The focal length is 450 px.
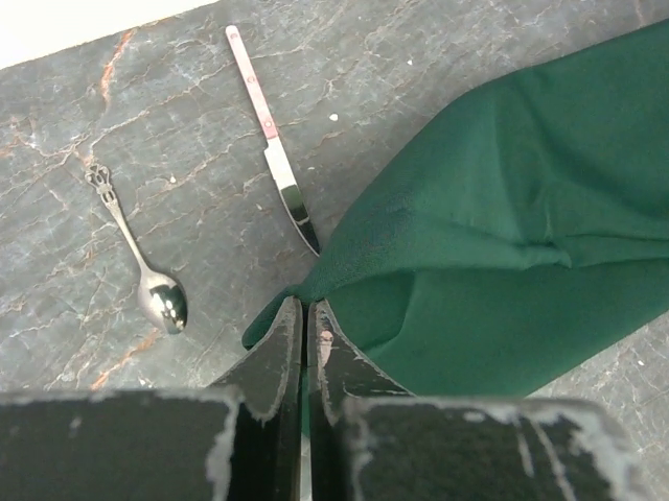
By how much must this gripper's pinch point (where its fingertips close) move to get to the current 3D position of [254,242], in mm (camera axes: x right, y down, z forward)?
(-61, -26, 244)

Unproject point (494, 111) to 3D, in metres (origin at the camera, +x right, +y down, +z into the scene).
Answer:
(0.145, -0.126, 0.415)

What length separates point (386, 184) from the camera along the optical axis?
0.380 m

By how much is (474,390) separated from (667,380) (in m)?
0.203

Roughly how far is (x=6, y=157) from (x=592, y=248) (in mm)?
517

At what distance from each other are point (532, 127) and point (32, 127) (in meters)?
0.444

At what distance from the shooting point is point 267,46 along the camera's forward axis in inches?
16.77

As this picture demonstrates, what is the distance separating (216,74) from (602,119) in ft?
1.184

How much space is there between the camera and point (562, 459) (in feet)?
0.103

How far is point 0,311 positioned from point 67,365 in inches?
2.78

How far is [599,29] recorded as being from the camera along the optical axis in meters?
0.490

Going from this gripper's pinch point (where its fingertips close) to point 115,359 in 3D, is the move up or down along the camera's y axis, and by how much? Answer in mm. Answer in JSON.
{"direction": "down", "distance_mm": 70}

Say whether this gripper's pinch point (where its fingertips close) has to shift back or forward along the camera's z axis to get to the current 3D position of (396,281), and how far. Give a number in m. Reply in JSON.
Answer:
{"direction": "forward", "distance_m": 0.225}

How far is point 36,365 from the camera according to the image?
34.9 cm

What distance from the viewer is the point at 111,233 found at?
375mm

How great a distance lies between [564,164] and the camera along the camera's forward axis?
1.372 ft

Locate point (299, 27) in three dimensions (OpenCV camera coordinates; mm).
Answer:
(-34, -216, 435)

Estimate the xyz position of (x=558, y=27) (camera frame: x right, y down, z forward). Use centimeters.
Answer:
(23.4, -23.4, 48.2)

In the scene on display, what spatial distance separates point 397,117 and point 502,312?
0.203m

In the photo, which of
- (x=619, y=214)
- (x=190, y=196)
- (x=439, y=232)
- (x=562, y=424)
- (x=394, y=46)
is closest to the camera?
(x=562, y=424)

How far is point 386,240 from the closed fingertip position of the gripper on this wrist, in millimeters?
200

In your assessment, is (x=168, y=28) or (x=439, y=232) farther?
(x=168, y=28)

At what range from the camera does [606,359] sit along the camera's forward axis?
428mm

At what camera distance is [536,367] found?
15.48 inches

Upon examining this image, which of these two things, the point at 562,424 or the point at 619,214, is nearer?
the point at 562,424

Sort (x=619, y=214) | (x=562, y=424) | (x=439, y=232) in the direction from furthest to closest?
(x=619, y=214)
(x=439, y=232)
(x=562, y=424)

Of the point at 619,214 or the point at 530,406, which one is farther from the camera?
the point at 619,214
